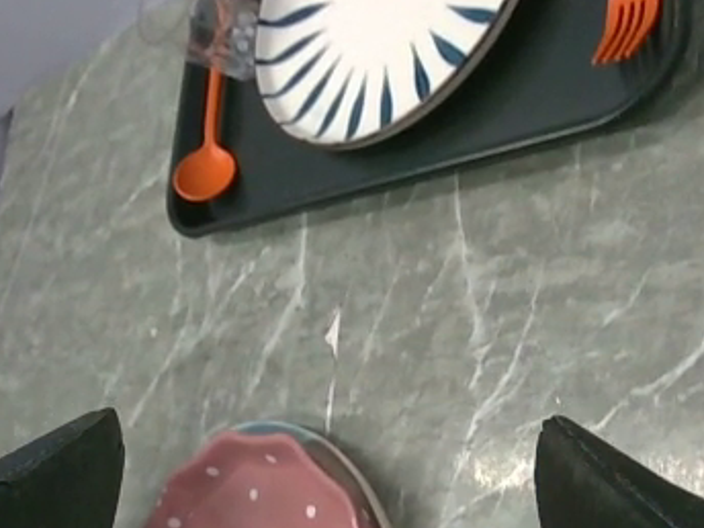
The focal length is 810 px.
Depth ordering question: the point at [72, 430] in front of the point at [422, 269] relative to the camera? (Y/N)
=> Y
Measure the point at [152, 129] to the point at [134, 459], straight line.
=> around 25.3 cm
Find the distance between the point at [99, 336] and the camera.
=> around 60.6 cm
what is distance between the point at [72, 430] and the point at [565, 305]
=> around 25.2 cm
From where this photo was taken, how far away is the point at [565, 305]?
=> around 34.0 cm
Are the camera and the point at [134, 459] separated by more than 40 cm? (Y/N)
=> Y
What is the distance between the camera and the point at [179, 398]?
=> around 51.6 cm
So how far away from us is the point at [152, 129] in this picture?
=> around 62.8 cm
